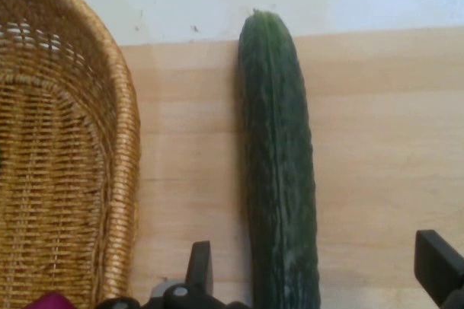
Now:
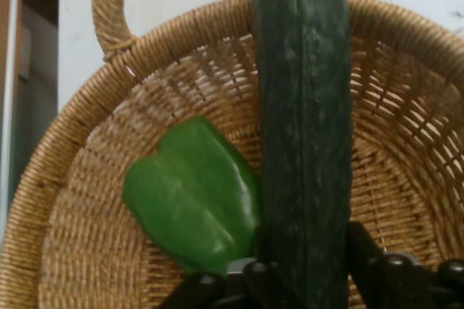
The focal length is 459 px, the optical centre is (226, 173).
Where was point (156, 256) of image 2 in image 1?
out of view
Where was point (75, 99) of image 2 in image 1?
out of view
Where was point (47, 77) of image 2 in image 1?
out of view
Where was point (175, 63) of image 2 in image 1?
out of view
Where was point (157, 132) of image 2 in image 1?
out of view
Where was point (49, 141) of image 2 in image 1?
out of view
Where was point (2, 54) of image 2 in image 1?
out of view
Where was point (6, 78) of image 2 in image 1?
out of view
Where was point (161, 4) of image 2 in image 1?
out of view
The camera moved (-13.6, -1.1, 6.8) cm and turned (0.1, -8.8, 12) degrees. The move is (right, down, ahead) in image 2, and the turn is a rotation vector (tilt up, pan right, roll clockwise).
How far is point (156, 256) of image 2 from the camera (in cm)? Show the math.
Same point in image 1: out of view, so can't triangulate
Depth by eye ≈ 28.7 cm
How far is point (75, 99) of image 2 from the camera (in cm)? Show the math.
Same point in image 1: out of view, so can't triangulate
Depth by eye ≈ 25.1 cm
